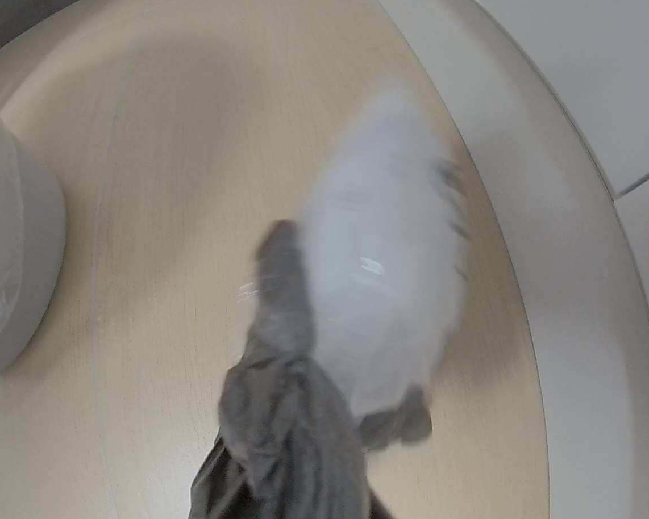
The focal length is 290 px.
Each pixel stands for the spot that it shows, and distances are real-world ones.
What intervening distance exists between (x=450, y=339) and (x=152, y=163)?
226 mm

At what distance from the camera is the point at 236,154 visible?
0.623 feet

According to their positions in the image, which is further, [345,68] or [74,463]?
[345,68]

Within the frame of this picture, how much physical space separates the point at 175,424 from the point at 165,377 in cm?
2.6

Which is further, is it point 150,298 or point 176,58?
point 176,58

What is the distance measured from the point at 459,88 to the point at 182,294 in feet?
0.732

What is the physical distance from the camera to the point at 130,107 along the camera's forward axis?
209 millimetres

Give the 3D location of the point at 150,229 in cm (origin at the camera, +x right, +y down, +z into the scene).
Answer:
(-11.1, -2.2, 17.0)

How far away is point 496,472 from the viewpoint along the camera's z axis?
12.8 cm

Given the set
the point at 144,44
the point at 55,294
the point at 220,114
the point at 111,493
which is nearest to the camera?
the point at 111,493

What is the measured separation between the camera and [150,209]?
0.574 feet

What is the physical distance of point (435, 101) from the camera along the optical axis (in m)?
0.213

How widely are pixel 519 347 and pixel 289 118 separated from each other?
21.0 centimetres

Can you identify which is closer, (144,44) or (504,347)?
(504,347)

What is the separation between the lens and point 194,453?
0.411 feet

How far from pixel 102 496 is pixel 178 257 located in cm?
15.7

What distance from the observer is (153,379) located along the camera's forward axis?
13.8 cm

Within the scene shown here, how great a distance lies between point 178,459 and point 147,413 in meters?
0.031

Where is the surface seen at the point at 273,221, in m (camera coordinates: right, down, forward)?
(-0.030, -0.023, 0.174)

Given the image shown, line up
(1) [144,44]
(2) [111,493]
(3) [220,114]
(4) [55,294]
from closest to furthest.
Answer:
(2) [111,493]
(4) [55,294]
(3) [220,114]
(1) [144,44]

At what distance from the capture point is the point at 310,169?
0.187 metres

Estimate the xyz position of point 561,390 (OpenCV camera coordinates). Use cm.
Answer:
(12.6, 6.4, 12.1)

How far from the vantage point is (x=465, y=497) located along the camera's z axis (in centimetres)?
12.3
